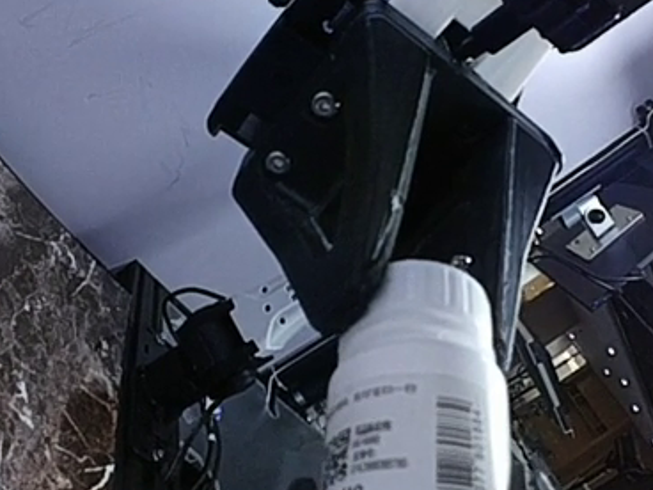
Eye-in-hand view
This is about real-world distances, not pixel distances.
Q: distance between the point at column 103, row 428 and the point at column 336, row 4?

49.3 cm

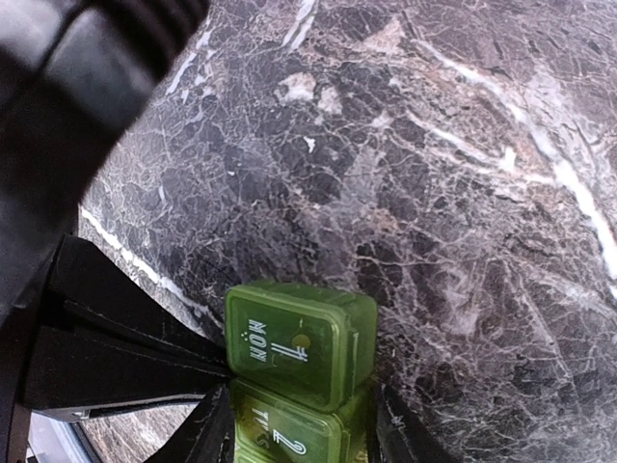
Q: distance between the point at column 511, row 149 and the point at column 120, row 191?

18.7 cm

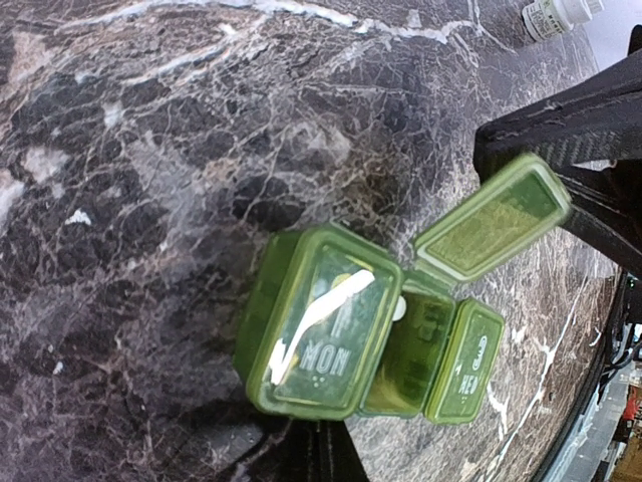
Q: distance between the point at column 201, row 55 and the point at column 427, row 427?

15.5 cm

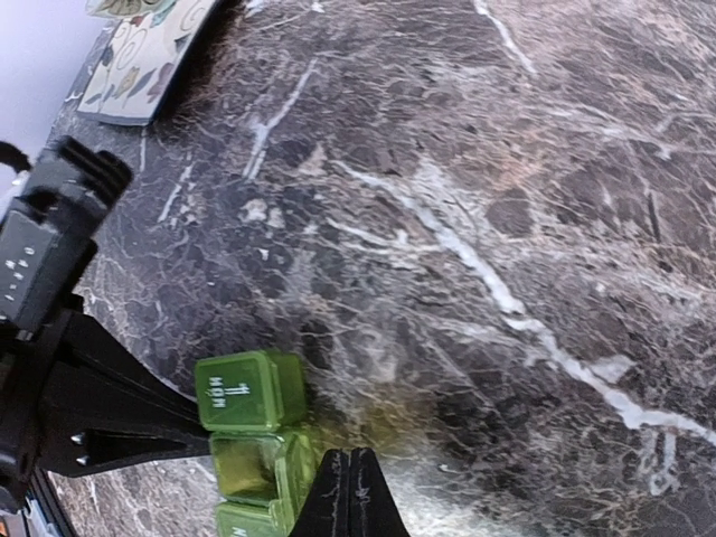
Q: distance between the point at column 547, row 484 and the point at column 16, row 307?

16.4 cm

